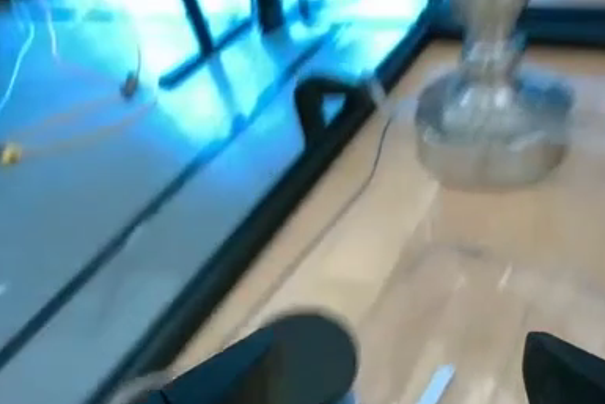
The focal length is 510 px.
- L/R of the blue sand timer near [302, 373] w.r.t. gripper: left
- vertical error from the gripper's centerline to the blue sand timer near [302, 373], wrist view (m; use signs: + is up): -0.046
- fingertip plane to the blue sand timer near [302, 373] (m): 0.065
